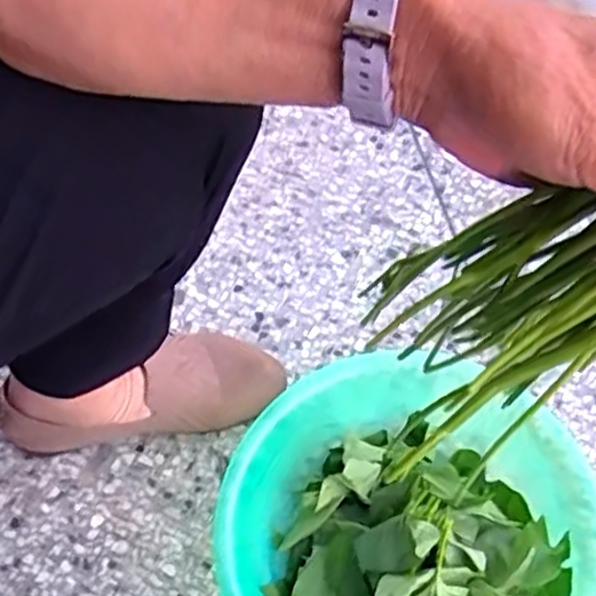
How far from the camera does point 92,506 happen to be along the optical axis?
2.194 ft

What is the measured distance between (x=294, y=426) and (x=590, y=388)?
0.901 feet

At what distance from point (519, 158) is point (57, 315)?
277mm

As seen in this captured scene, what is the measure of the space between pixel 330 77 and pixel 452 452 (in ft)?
1.501

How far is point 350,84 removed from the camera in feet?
0.958

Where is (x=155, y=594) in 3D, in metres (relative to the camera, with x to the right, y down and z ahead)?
(-0.120, 0.250, 0.633)

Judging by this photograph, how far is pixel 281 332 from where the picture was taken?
0.737 m

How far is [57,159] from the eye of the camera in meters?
0.386

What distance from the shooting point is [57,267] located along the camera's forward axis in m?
0.421

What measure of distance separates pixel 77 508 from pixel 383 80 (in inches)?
20.25

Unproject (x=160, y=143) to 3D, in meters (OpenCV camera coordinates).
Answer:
(-0.066, -0.073, 0.385)

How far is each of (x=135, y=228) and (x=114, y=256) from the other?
2.1cm

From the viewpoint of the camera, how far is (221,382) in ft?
2.228

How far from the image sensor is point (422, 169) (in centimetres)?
80.8

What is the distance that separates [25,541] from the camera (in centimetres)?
65.7

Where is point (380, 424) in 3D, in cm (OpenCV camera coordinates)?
(7.4, 11.5, 68.3)

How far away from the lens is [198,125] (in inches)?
14.86
